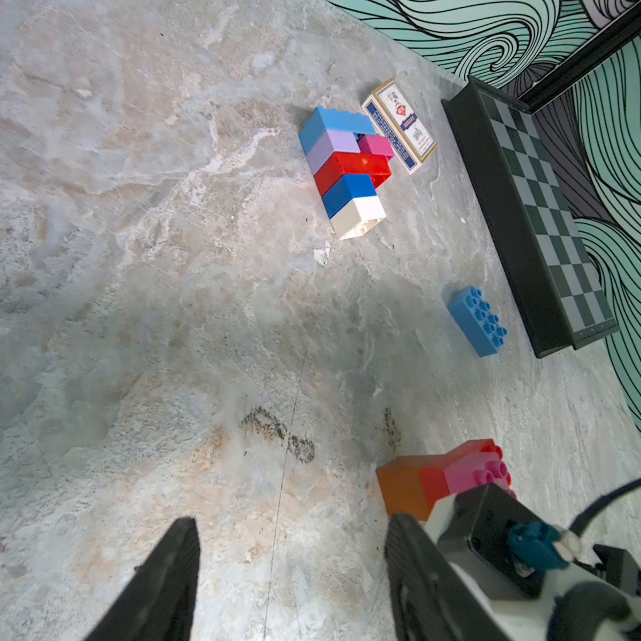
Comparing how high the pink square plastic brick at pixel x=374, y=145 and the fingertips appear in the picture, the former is higher.
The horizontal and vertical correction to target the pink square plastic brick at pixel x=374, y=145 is 0.08m to the right and 0.08m up.
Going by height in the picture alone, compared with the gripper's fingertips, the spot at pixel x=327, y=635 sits lower.
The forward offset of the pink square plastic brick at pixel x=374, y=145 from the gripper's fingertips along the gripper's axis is 0.30m.
